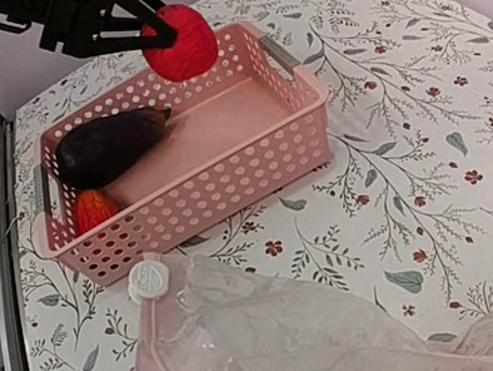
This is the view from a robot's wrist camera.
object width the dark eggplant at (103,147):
65 mm
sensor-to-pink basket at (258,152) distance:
366 mm
